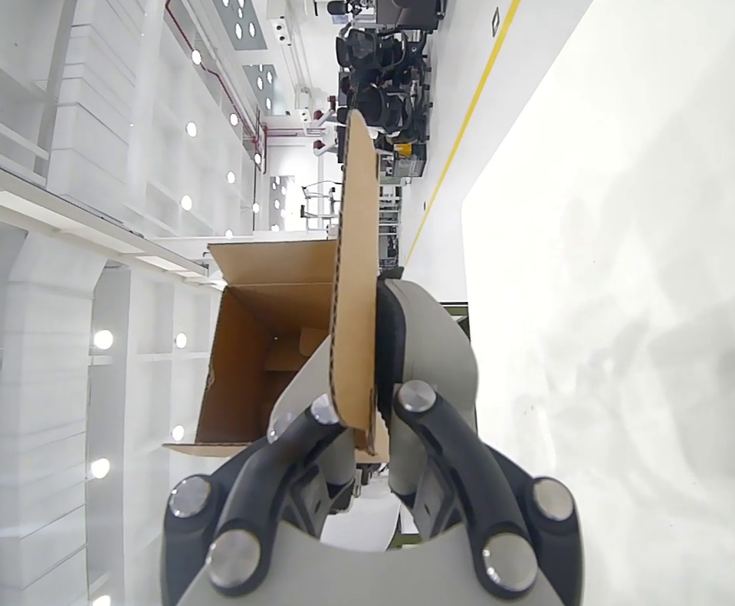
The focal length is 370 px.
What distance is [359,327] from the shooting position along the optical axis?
0.10 m

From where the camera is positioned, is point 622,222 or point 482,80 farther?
point 482,80

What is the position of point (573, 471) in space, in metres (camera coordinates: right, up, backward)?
(0.195, -0.160, -0.329)

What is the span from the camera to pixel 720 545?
0.574 feet

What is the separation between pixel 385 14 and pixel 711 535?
3.33 metres

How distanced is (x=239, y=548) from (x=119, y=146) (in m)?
5.70

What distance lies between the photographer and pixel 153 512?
14.799 feet

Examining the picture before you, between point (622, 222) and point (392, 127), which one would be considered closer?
point (622, 222)

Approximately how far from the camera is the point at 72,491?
381.1 centimetres

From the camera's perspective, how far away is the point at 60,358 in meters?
3.97

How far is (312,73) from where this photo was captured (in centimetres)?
590.6

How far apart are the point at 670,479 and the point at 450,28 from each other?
320.2cm

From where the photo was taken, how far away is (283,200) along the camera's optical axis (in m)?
6.67

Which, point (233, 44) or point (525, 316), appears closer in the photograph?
point (525, 316)

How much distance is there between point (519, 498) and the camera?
0.07 meters

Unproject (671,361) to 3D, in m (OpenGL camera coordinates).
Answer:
(0.194, -0.037, -0.214)

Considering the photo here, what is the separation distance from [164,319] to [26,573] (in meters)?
3.05

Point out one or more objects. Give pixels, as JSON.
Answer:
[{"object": "carton", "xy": [260, 348]}]
